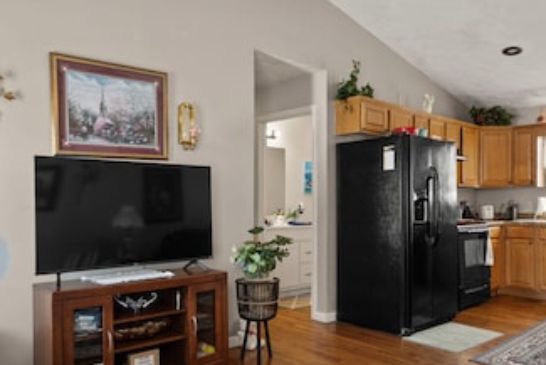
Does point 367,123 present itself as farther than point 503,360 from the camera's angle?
Yes

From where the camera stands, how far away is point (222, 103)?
3.87m

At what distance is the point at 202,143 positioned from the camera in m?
3.73

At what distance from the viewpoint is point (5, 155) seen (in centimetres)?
290

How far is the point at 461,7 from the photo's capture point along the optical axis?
4393mm

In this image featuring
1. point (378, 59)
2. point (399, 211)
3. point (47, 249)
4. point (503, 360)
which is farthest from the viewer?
point (378, 59)

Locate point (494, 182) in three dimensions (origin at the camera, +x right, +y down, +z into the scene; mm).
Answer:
(2947, 14, 6259)

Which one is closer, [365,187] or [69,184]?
[69,184]

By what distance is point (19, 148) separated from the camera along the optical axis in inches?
116

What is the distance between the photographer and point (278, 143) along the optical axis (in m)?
6.59

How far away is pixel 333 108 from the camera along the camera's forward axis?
477 cm

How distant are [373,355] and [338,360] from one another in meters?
0.30

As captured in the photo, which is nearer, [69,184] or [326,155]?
[69,184]

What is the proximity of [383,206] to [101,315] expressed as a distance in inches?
102

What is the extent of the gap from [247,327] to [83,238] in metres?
1.41

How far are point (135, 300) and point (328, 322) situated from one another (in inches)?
89.6

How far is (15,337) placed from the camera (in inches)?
113

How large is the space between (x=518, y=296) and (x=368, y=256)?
2688 mm

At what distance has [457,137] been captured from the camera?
5942 mm

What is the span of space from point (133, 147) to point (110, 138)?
0.17 m

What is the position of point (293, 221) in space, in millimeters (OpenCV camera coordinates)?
(290, 540, 6504)

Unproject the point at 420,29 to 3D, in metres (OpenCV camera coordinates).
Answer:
(1.49, -1.51, 4.86)

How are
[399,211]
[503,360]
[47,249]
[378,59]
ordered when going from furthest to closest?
1. [378,59]
2. [399,211]
3. [503,360]
4. [47,249]
